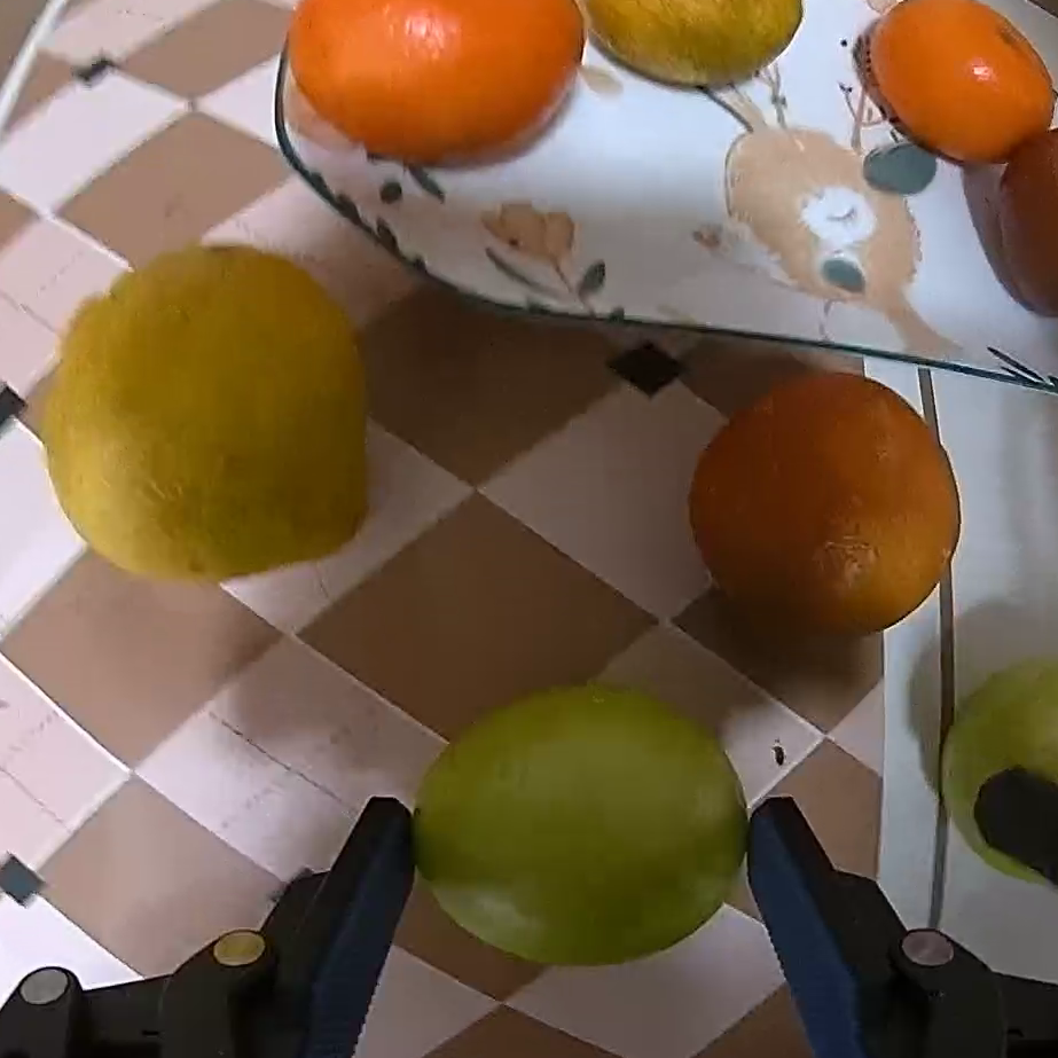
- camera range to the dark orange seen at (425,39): 10.1 cm
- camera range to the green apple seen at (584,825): 9.8 cm
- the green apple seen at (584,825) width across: 5.3 cm
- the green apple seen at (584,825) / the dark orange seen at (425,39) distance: 14.8 cm
